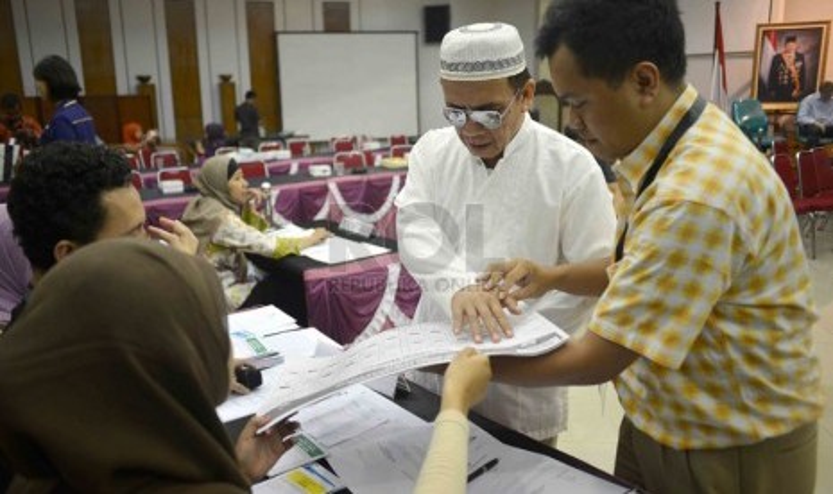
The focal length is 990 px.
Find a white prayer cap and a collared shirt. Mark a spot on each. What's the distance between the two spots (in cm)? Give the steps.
White prayer cap: at (480, 52), depth ≈ 220.5 cm
Collared shirt: at (712, 292), depth ≈ 160.6 cm
Difference in the image plane ≈ 60.8 cm
Depth difference = 220.5 - 160.6 = 59.9 cm
Total distance = sqrt(difference in the image plane^2 + depth difference^2) = sqrt(60.8^2 + 59.9^2) = 85.4 cm
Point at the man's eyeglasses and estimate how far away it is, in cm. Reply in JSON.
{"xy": [479, 115], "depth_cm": 222.9}
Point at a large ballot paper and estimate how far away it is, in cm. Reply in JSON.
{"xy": [395, 360], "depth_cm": 179.2}
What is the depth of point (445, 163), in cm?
245.2
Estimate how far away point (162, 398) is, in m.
1.388
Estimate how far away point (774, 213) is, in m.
1.646
